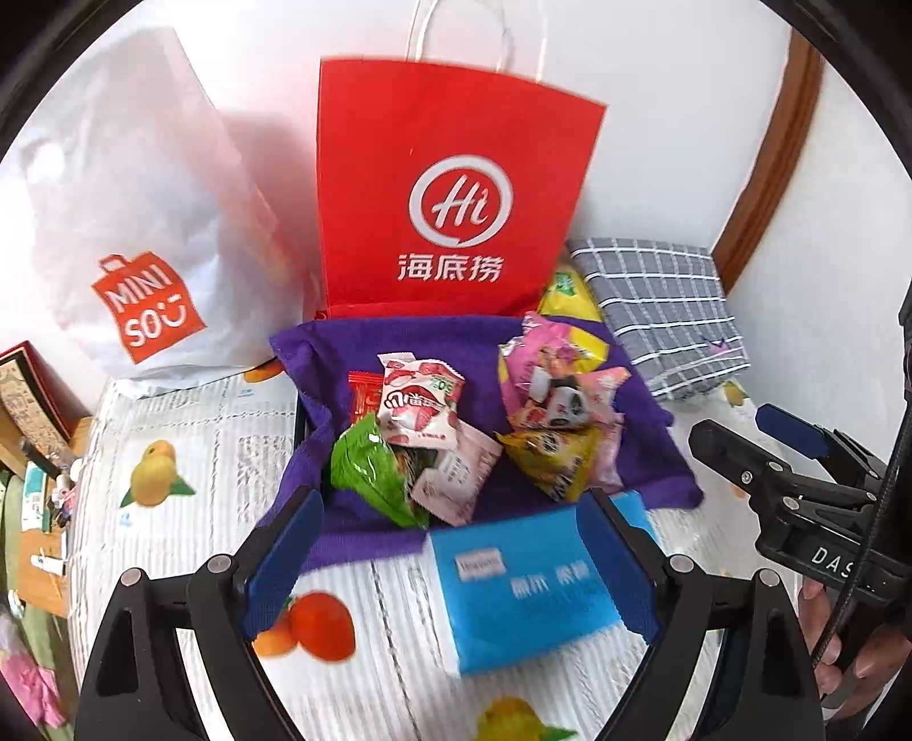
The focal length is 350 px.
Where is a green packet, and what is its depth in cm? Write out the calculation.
Location: (370, 473)
Edges: (342, 433), (392, 523)
Apparent size = sqrt((392 - 342)**2 + (523 - 433)**2) = 103 px
Actual size ~ 7.0 cm
Distance from the camera = focal length * actual size / apparent size = 350 * 7.0 / 103 = 23.8 cm
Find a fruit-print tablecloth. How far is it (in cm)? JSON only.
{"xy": [171, 484], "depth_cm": 22.0}
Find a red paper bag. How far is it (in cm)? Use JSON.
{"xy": [456, 171], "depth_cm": 22.8}
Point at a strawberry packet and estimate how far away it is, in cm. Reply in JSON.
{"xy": [422, 399], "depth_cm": 25.5}
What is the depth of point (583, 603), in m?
0.17
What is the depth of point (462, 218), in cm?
26.4
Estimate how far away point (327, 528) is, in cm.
20.3
